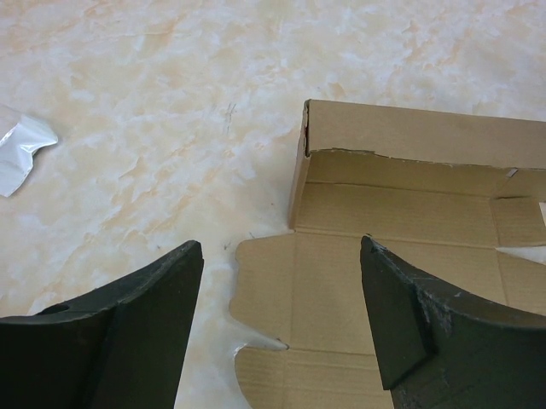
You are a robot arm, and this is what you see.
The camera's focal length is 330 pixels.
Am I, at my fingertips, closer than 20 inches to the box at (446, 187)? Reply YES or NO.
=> YES
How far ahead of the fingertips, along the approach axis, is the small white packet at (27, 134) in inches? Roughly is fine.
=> 6
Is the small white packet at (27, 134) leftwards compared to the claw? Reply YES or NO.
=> YES
